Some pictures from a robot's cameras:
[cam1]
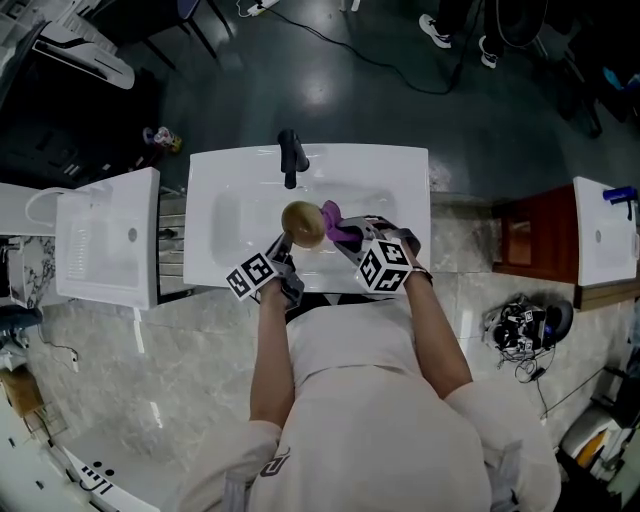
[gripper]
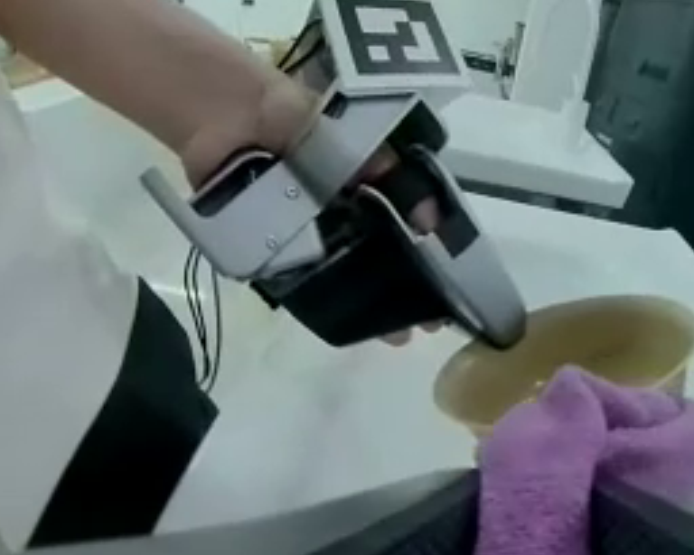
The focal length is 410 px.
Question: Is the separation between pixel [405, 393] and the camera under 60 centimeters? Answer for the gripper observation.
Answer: yes

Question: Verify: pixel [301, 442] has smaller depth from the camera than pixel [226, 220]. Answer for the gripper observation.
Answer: no

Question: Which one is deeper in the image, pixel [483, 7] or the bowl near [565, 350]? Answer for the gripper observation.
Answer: Of the bowl near [565, 350] and pixel [483, 7], the more distant from the viewpoint is pixel [483, 7].

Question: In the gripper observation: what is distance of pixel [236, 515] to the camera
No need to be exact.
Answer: The range from the camera to pixel [236, 515] is 21 centimeters.

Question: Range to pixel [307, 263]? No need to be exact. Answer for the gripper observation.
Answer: The camera depth at pixel [307, 263] is 19 centimeters.

